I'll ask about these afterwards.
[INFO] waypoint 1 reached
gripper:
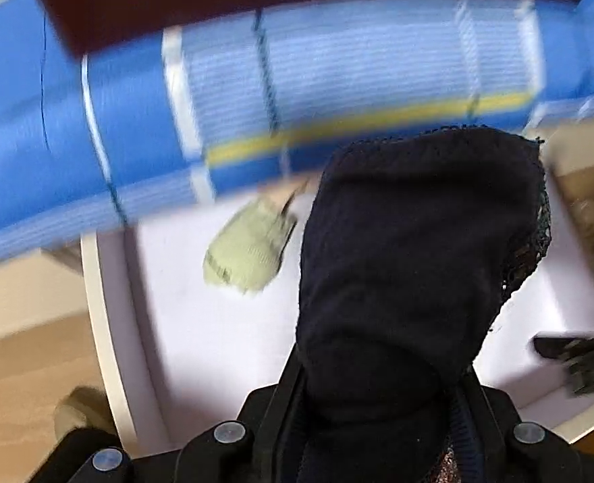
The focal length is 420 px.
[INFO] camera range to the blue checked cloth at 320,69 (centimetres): 16
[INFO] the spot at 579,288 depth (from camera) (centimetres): 33
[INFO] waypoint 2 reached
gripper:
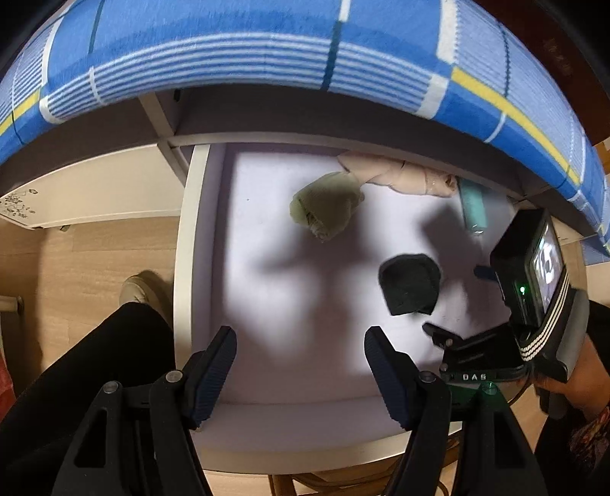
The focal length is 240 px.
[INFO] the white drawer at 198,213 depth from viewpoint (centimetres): 19
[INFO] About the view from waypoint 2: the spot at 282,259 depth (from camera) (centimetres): 26
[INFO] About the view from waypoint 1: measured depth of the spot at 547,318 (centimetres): 36
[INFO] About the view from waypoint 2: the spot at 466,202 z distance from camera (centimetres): 30
